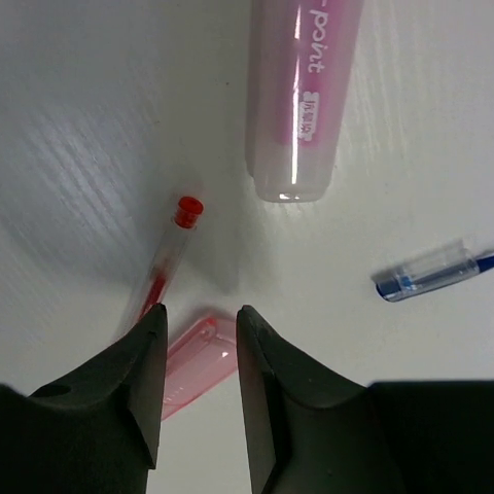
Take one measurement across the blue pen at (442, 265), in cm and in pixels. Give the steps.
Actual size ≈ 1.4 cm
Edges: (438, 251), (449, 284)
Apparent size = √((449 − 438)² + (284 − 251)²) = 35 px
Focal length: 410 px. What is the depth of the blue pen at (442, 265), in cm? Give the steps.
Depth = focal length × actual size / apparent size = 410 × 1.4 / 35 = 16.4 cm
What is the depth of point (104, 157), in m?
0.122
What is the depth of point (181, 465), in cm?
24.1
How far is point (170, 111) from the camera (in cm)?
11.5
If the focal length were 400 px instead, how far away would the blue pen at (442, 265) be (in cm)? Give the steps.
Depth = focal length × actual size / apparent size = 400 × 1.4 / 35 = 16.0 cm
